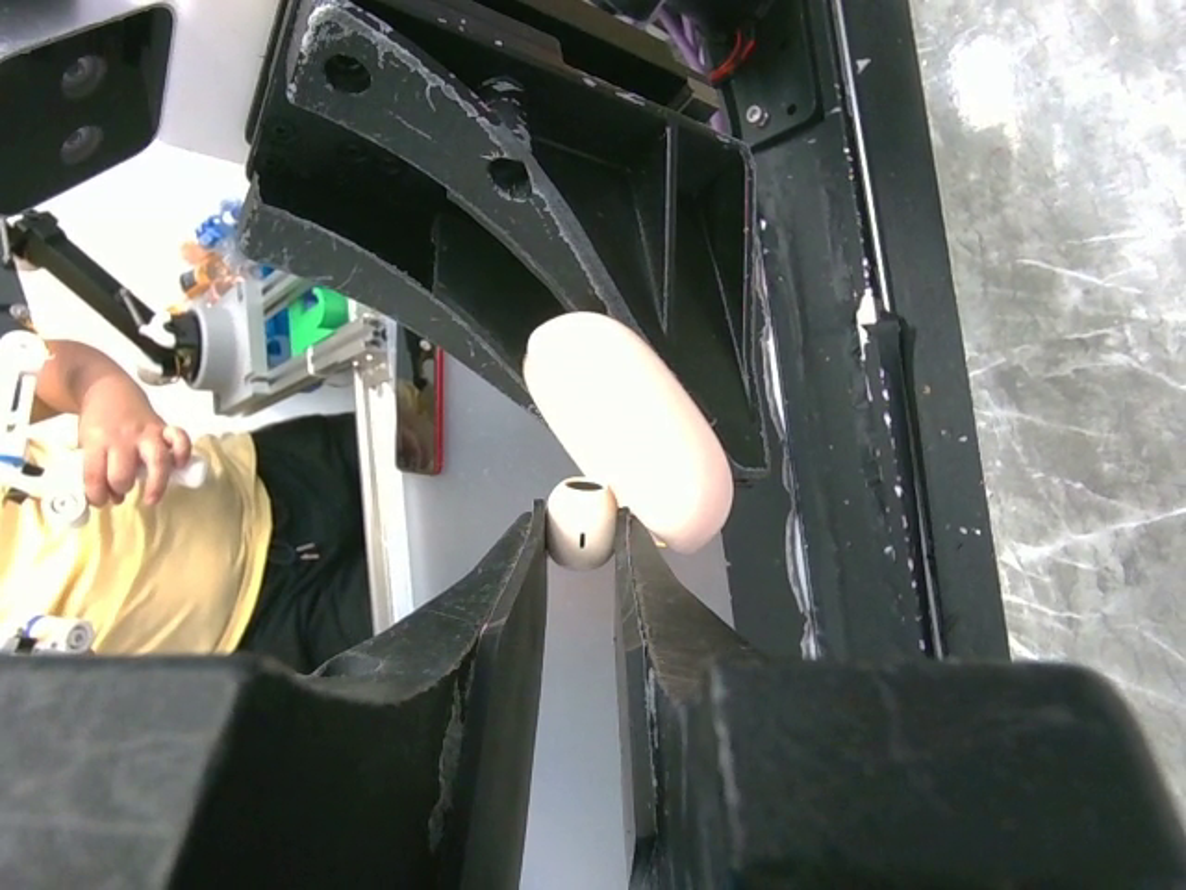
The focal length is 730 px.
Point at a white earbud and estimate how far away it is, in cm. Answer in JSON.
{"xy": [582, 508], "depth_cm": 13.9}
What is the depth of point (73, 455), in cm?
67.7
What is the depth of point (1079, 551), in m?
0.327
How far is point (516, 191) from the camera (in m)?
0.141
